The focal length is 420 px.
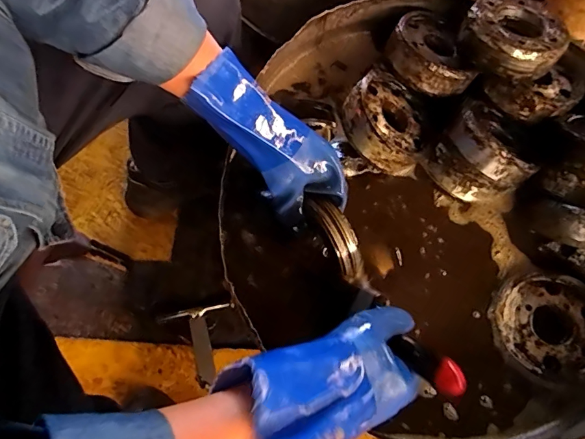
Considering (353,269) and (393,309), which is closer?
(393,309)

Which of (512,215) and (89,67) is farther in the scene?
(512,215)

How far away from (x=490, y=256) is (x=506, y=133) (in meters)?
0.159

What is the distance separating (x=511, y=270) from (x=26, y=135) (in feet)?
1.691

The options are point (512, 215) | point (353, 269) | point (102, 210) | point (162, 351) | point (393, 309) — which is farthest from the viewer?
point (102, 210)

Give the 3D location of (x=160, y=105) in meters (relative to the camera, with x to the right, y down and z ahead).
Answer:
(-0.158, -0.136, 0.497)

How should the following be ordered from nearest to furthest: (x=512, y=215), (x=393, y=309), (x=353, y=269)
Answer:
(x=393, y=309)
(x=353, y=269)
(x=512, y=215)

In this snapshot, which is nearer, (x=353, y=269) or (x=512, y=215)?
(x=353, y=269)

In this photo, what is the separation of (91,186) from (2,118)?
0.593 m

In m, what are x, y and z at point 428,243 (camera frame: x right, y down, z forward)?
(0.164, 0.029, 0.518)

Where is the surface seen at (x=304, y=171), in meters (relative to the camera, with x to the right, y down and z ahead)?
(0.012, -0.050, 0.440)

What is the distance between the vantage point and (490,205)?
535 millimetres

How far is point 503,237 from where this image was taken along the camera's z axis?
1.737 ft

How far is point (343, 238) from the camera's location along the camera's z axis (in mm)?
449

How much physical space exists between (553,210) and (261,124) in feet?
1.147

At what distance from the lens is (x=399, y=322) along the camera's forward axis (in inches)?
15.55

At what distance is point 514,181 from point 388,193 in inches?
5.73

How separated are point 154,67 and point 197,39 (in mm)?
45

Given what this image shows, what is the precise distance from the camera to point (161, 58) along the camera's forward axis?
1.184 feet

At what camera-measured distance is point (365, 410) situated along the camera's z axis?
1.041ft

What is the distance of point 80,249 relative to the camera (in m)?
0.589

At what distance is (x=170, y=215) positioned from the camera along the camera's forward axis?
79.0cm

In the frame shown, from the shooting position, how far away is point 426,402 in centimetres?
46.3
